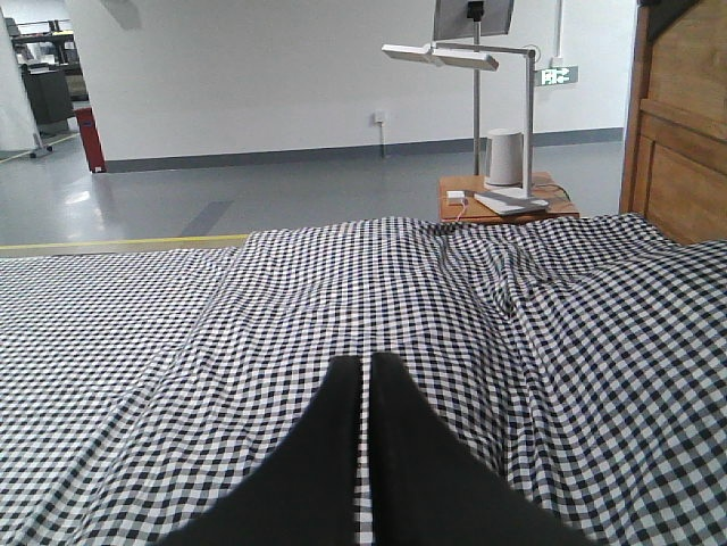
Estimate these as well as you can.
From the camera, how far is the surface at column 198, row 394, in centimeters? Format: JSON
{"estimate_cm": 80.1}
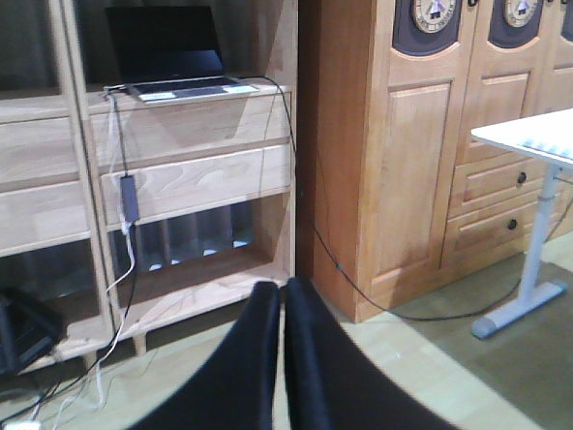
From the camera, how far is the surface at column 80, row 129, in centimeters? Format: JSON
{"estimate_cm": 109.6}
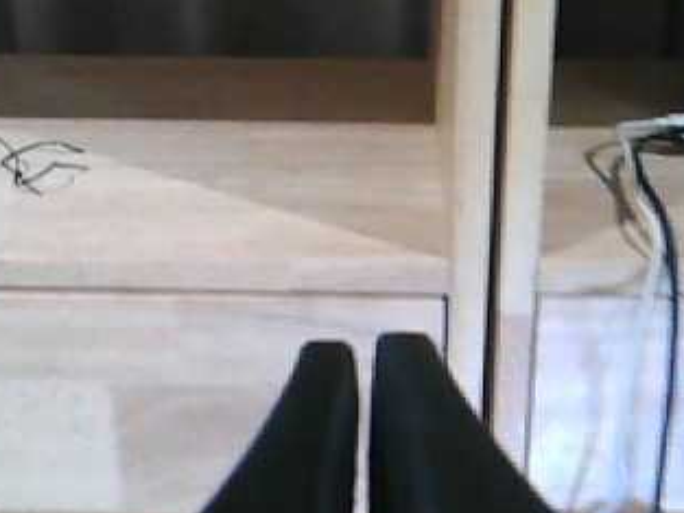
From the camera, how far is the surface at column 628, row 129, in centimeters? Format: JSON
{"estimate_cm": 63.3}
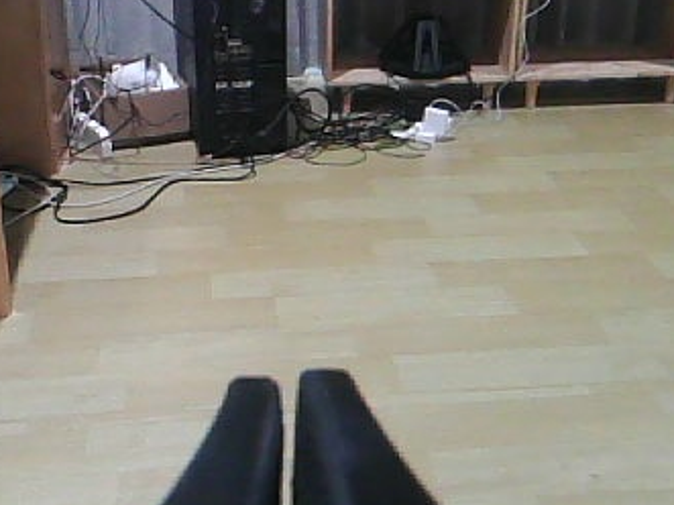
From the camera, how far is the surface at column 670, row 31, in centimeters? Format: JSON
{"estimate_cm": 329.6}
